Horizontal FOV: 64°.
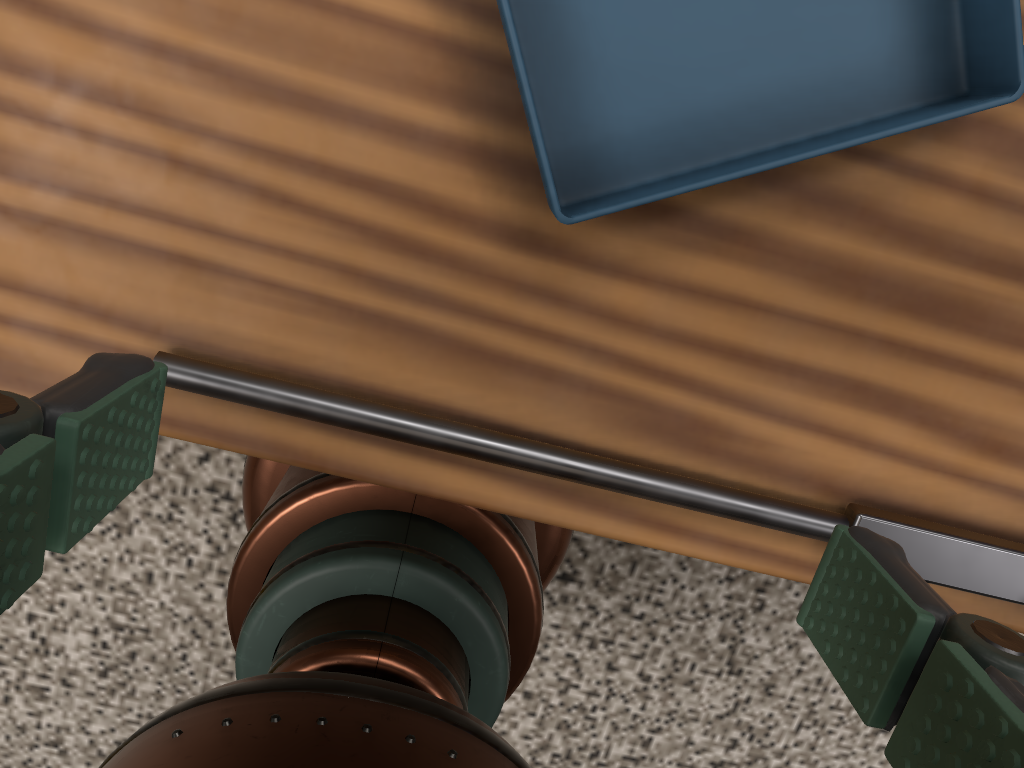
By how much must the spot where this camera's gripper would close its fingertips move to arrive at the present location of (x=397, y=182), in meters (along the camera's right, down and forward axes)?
(-0.062, -0.136, 0.290)

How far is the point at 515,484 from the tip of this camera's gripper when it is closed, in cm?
35.0

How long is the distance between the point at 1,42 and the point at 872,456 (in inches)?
21.73

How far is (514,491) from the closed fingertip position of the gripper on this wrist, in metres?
0.352

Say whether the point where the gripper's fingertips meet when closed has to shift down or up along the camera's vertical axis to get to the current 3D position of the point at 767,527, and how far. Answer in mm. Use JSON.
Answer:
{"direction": "down", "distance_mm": 66}

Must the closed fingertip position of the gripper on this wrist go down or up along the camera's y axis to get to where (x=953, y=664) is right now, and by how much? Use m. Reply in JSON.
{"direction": "down", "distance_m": 0.021}

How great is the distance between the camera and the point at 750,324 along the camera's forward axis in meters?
0.487

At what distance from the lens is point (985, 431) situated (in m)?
0.511

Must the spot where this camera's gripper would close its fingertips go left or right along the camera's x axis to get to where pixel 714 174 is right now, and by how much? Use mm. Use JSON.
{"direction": "right", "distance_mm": 107}

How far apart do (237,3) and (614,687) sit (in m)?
1.419

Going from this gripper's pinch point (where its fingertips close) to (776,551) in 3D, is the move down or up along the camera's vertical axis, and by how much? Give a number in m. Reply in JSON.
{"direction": "down", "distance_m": 0.086}

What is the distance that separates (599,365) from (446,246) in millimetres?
115

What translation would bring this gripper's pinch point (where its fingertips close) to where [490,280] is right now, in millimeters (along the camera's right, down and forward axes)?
(-10, -84, 308)

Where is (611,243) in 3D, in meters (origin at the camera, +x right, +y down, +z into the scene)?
(0.057, -0.081, 0.471)

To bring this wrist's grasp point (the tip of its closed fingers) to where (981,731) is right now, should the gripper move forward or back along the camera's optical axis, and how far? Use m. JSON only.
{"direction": "back", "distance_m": 0.048}

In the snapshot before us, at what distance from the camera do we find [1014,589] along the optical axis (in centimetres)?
52.0

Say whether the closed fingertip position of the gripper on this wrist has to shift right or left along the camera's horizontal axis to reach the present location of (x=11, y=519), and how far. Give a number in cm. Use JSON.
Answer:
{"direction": "left", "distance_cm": 6.6}

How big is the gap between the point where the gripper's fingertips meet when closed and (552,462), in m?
0.324

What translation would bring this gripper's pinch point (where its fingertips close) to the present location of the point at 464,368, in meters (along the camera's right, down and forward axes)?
(-0.026, -0.033, 0.324)

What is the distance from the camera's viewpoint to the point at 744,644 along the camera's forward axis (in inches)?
60.69
